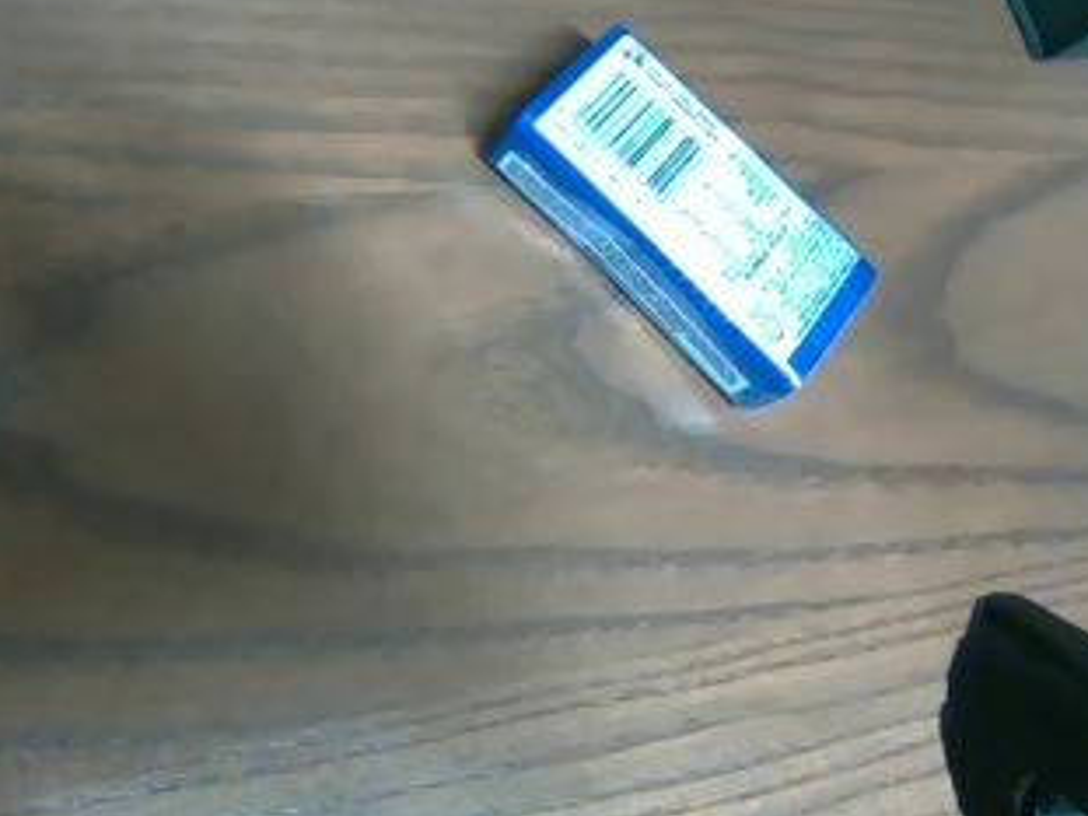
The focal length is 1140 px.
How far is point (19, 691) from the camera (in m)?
0.18
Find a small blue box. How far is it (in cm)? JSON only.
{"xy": [680, 218], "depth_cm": 22.4}
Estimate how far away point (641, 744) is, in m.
0.21
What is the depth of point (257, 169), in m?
0.22
